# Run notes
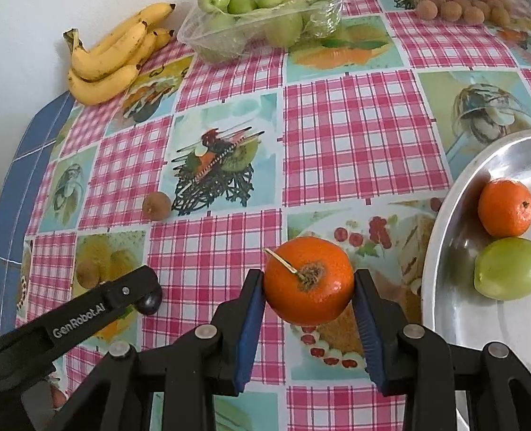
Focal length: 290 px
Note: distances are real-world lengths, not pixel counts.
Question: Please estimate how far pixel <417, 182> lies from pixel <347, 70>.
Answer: ~5.1 inches

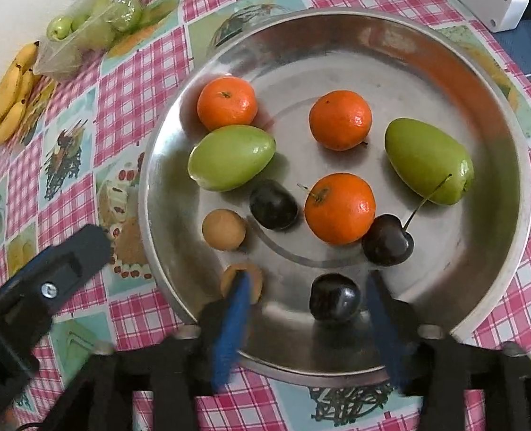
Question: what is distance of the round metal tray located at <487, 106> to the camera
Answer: ~4.8 inches

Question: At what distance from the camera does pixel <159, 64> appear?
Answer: ~9.6 inches

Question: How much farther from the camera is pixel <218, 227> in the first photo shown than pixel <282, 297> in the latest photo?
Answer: 2.2 inches

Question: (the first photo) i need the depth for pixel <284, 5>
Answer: ~9.1 inches

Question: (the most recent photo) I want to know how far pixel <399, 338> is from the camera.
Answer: ~2.8 inches

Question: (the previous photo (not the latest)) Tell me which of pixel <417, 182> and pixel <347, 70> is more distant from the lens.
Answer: pixel <347, 70>

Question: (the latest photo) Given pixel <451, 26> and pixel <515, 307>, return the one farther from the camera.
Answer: pixel <451, 26>

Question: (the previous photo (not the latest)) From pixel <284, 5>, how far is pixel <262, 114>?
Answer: ~4.7 inches

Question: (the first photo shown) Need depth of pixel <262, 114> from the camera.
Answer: ~9.8 inches

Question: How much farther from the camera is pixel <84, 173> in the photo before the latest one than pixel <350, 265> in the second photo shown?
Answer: 6.4 inches

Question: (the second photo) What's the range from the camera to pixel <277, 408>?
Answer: ~5.9 inches

